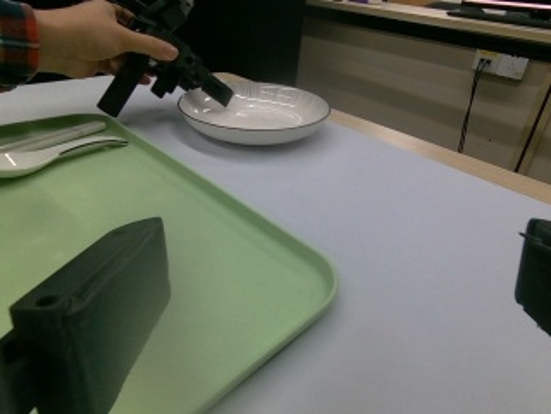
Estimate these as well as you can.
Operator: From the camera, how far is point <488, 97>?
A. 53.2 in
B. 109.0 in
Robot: A.
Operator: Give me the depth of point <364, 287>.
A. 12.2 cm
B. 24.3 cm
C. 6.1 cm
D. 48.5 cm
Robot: B.
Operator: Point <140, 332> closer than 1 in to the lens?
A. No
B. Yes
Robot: A.
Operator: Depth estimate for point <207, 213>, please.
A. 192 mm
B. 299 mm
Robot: B.
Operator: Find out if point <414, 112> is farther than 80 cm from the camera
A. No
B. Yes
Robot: B.
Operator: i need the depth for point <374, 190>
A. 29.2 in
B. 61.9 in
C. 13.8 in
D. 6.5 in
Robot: C.
